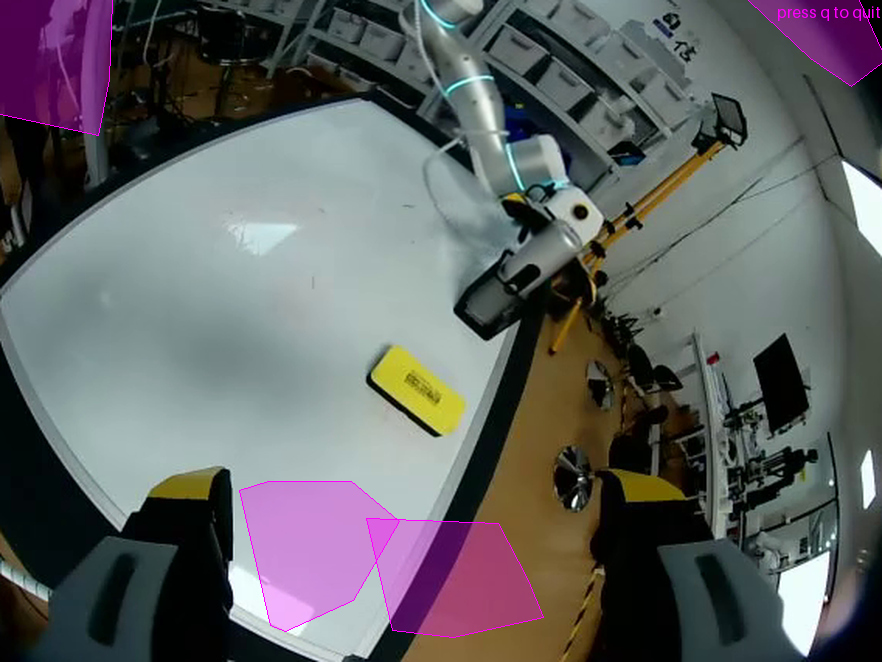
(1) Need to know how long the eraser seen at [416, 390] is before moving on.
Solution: 117 millimetres
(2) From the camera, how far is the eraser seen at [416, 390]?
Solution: 348 millimetres
